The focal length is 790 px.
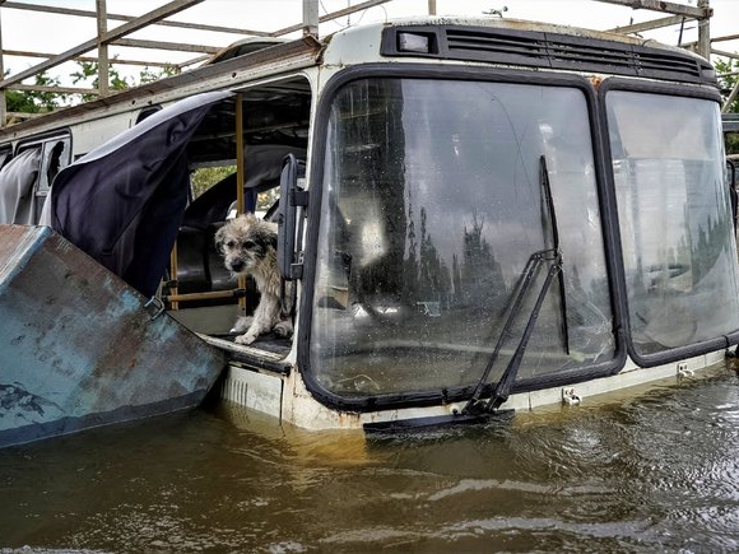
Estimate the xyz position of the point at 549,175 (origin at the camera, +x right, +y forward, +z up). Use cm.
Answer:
(95, 415, 54)

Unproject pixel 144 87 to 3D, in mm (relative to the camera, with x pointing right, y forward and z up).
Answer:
(-1530, 5378, 1292)

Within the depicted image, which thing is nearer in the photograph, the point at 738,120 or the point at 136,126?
the point at 136,126

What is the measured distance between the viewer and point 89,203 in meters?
4.49

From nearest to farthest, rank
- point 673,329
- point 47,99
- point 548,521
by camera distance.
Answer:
point 548,521, point 673,329, point 47,99

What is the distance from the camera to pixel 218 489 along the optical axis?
349cm

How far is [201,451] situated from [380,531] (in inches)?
54.5

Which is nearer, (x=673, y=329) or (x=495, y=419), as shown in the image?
(x=495, y=419)

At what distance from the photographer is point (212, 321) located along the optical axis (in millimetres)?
6450

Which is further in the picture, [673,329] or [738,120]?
[738,120]

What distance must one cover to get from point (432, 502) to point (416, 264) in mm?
1186

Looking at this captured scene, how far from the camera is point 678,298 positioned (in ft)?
15.2

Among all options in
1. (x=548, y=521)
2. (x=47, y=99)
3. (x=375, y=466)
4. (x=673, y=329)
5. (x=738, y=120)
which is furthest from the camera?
(x=47, y=99)

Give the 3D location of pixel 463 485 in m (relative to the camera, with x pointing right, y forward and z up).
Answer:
(0.40, 3.34, -0.89)

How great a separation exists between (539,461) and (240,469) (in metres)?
1.39

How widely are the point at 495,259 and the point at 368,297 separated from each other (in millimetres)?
694

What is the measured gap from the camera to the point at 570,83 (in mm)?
4210

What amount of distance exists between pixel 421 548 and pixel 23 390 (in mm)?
2234

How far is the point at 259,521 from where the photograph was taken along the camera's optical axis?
3123 mm

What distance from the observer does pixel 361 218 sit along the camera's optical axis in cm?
382

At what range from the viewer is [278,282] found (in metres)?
5.29

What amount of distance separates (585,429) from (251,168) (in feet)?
14.4

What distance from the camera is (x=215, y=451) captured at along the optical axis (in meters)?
3.99
